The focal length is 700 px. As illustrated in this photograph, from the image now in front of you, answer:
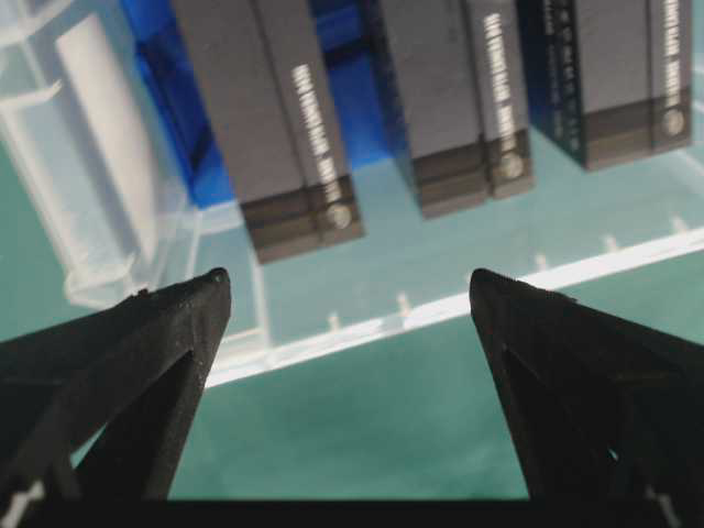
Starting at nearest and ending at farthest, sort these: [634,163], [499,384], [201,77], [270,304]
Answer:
[499,384] < [201,77] < [270,304] < [634,163]

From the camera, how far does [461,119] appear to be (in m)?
0.308

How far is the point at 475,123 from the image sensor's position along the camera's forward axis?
30.9 cm

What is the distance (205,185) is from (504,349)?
269 millimetres

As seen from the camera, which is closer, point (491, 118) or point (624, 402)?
point (624, 402)

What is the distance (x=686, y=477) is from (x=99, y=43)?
28.2 centimetres

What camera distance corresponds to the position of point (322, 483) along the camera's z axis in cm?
54.3

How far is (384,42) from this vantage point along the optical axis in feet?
0.979

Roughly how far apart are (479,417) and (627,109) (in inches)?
11.45

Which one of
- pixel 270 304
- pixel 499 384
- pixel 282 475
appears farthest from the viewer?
pixel 282 475

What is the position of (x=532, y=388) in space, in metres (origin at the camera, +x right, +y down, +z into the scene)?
(0.037, 0.025, 0.136)

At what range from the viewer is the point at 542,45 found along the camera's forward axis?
0.333 metres

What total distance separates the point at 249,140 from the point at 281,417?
0.266 m

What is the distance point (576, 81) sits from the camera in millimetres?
309

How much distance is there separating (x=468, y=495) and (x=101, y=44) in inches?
17.49

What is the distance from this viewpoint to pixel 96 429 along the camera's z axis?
0.101 meters

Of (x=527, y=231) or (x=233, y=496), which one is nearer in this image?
(x=527, y=231)

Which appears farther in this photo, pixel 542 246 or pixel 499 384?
pixel 542 246

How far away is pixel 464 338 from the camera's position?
496mm

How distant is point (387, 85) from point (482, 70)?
0.045m

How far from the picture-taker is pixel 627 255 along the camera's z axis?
29.2 cm

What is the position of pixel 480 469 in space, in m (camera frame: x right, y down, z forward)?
(0.111, 0.168, 0.558)

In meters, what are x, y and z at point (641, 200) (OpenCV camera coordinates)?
(0.137, -0.027, 0.318)
